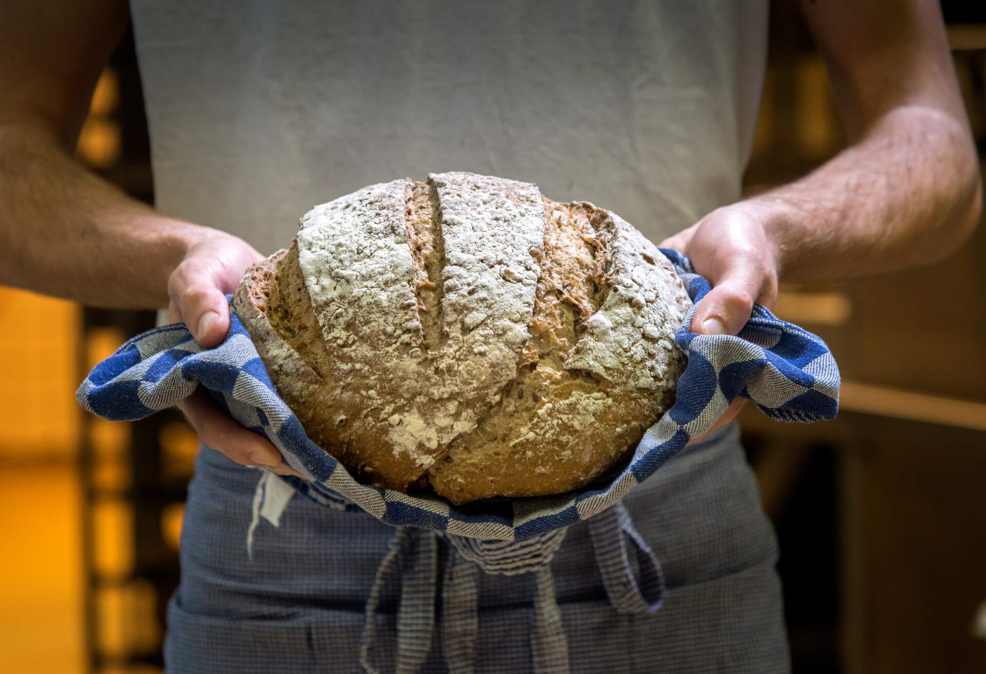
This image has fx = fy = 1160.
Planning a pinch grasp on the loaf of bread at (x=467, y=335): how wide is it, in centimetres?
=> 26.0 centimetres
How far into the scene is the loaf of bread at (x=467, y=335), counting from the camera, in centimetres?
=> 66.5 centimetres
